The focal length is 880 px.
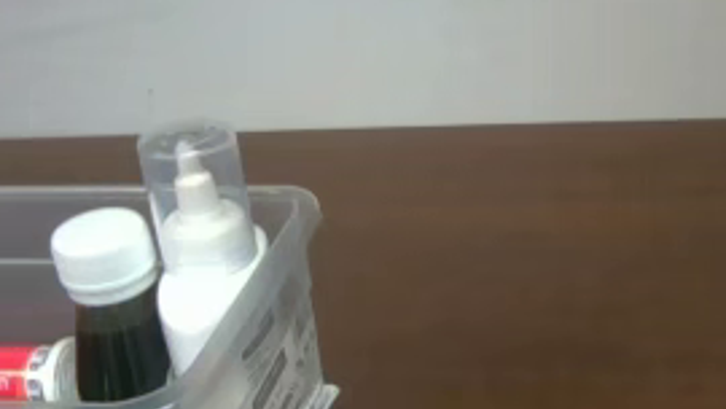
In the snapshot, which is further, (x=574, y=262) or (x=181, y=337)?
(x=574, y=262)

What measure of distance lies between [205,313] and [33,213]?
0.137m

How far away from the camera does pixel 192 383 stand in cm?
24.6

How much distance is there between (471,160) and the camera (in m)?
0.571

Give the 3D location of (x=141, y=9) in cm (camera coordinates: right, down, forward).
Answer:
(-15.3, -13.8, 65.1)

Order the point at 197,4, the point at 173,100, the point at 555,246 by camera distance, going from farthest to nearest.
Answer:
the point at 173,100
the point at 197,4
the point at 555,246

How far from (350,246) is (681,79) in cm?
25.9

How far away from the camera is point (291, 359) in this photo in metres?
0.320

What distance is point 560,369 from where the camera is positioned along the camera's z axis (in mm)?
370

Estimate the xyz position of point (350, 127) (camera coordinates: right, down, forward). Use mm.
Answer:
(-6, -56, 652)

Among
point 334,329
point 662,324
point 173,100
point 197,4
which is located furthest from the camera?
point 173,100

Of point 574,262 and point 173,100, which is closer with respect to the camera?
point 574,262

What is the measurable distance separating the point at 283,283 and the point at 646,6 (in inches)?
14.32

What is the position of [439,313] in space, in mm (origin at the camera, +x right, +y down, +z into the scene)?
(38, 53, 422)

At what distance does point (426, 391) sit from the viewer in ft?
1.223

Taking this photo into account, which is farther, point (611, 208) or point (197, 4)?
point (197, 4)

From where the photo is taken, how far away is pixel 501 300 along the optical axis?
16.75 inches

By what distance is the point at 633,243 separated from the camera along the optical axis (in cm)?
45.2

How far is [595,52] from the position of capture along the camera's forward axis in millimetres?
578

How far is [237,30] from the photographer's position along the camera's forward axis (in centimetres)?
63.9

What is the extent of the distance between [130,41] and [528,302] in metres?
0.385

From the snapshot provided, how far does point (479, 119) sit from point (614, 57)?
105 mm

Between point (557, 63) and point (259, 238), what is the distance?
0.348 m
